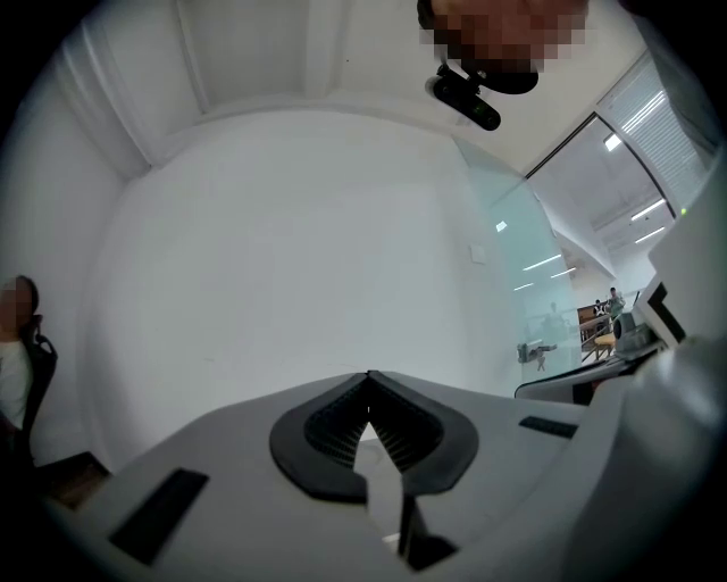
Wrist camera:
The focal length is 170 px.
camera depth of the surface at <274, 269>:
20.6 in
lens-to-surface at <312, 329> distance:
19.8 in
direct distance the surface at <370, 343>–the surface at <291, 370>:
10.0 in
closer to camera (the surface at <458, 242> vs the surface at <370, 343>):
the surface at <370, 343>
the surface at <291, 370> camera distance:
18.1 in
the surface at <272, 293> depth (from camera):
19.9 in
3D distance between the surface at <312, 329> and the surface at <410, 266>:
15.8 in
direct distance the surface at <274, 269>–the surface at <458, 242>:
29.4 in
